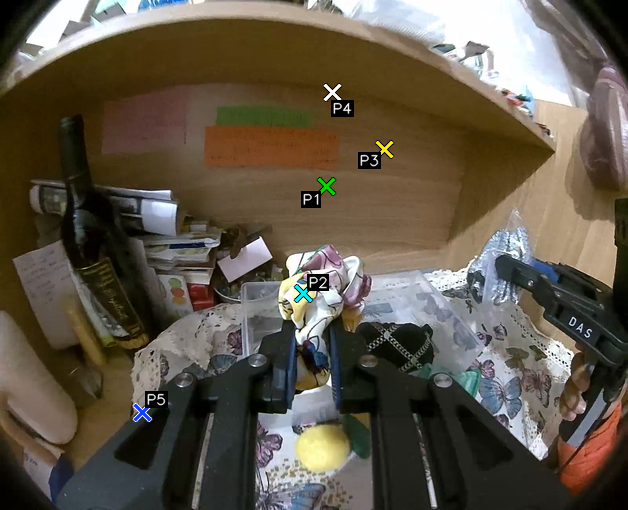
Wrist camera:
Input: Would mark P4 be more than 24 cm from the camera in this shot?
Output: Yes
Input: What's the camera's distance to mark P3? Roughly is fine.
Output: 37 cm
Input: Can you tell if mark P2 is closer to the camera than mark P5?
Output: No
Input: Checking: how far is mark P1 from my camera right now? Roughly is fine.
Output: 38 cm
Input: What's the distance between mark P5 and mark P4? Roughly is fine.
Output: 40 cm
